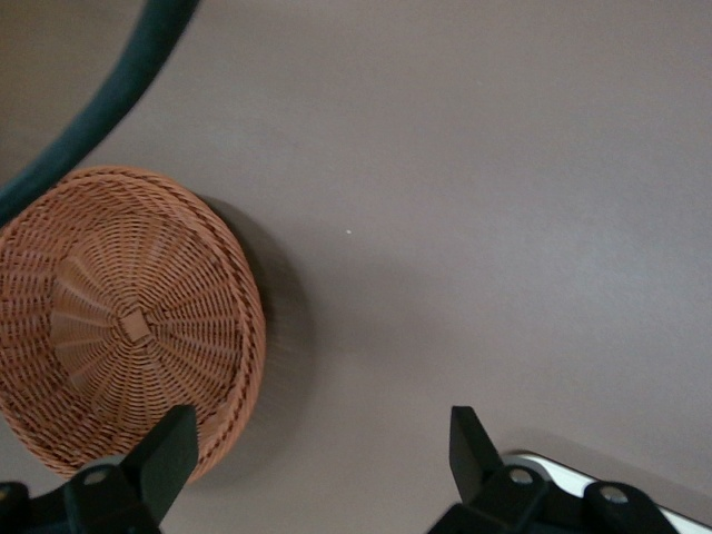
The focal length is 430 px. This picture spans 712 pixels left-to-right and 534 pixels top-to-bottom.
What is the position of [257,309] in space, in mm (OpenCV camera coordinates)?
(-81, 29, 343)

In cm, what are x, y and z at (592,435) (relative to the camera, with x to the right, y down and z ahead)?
(19.2, 13.4, 35.3)

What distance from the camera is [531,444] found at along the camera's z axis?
14.31 inches

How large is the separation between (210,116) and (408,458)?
365 mm

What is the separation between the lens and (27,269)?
1.365 feet

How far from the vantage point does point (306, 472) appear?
406 millimetres

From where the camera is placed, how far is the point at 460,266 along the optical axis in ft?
1.21

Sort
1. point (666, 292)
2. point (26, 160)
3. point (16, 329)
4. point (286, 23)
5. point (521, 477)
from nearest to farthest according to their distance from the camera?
point (521, 477), point (666, 292), point (286, 23), point (16, 329), point (26, 160)

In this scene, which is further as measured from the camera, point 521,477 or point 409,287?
point 409,287

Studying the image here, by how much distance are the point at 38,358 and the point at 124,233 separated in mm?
157

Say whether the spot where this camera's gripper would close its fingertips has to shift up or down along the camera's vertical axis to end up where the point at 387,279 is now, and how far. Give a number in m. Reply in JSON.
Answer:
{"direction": "up", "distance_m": 0.046}

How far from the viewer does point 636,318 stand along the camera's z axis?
342 mm

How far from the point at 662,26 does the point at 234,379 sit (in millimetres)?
456

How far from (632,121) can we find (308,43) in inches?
10.91

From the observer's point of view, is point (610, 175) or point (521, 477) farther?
point (610, 175)

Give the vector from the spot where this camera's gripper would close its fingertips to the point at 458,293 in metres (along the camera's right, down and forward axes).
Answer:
(0.097, -0.035, 0.205)

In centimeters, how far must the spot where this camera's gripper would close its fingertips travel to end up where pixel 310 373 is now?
24.1

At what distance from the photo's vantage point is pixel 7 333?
0.41 m

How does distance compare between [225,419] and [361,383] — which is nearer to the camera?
[225,419]

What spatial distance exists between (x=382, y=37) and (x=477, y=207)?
169 mm

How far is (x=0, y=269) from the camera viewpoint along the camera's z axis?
40.3 cm

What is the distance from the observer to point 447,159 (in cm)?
36.4

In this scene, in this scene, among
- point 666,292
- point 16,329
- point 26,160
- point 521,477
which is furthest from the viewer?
point 26,160

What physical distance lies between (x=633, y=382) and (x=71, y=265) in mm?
523

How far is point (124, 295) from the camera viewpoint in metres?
0.41

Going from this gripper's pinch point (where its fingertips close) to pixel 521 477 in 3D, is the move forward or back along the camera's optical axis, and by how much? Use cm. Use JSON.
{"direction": "back", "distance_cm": 6.2}

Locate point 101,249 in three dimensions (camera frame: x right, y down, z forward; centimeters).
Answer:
(-25.1, -2.3, 41.9)
